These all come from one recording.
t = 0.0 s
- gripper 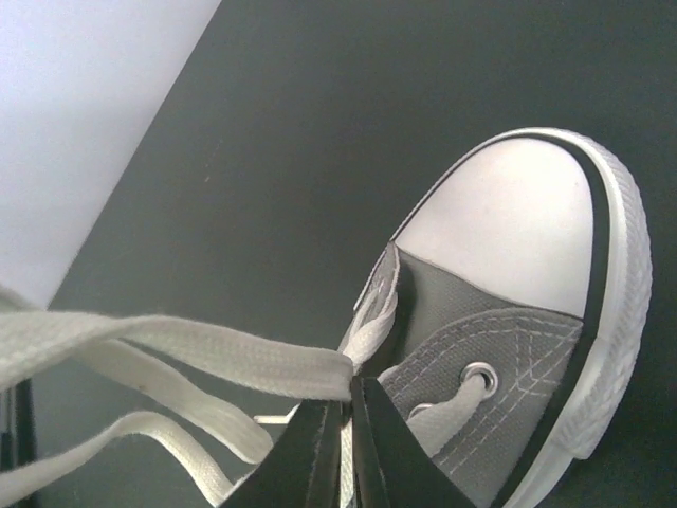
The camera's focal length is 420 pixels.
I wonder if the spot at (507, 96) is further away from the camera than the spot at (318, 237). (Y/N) N
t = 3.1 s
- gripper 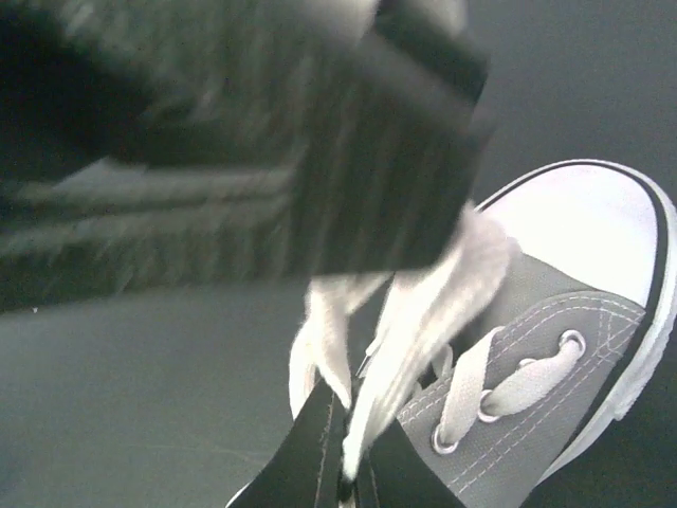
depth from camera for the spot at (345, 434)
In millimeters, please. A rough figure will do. 70 mm
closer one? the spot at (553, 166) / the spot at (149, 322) the spot at (553, 166)
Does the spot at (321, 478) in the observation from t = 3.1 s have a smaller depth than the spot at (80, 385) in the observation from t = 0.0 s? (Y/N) Y
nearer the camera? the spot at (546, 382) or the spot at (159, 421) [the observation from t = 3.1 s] the spot at (546, 382)
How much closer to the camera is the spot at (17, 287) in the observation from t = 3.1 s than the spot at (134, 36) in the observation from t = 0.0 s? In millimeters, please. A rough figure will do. 558 mm
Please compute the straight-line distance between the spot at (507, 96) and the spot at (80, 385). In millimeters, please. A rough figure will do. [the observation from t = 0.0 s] 421 mm
